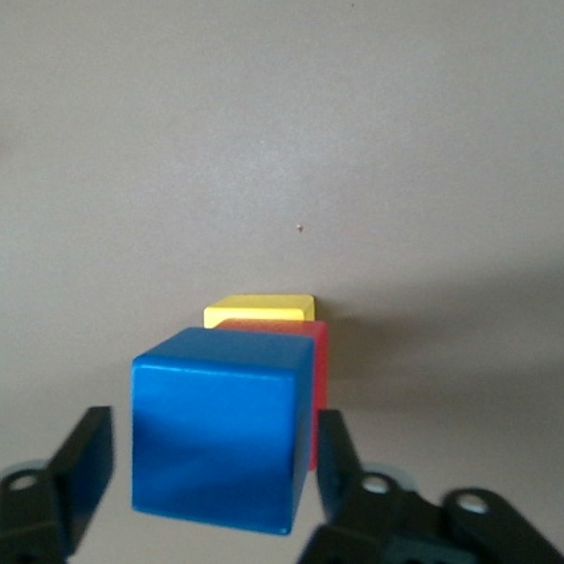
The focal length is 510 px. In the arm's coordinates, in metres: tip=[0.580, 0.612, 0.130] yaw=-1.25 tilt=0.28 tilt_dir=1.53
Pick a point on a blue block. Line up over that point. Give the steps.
Blue block: at (220, 426)
Spot straight below the gripper: (218, 434)
Error right in the image ≈ 0.008 m
Error up in the image ≈ 0.010 m
Image right, in the arm's axes = (cos(yaw), sin(yaw)) = (cos(-1.25), sin(-1.25)) = (0.315, -0.949)
Image up, in the arm's axes = (-sin(yaw), cos(yaw)) = (0.949, 0.315)
Move = error right · image right + error up · image up = 0.008 · (0.315, -0.949) + 0.010 · (0.949, 0.315) = (0.012, -0.004) m
Goal = tip + move = (0.580, 0.612) + (0.012, -0.004) = (0.592, 0.608) m
Length of the move = √(0.012² + (-0.004)²) = 0.013 m
Lined up before moving (within 0.02 m)? 0.013 < 0.02, so yes
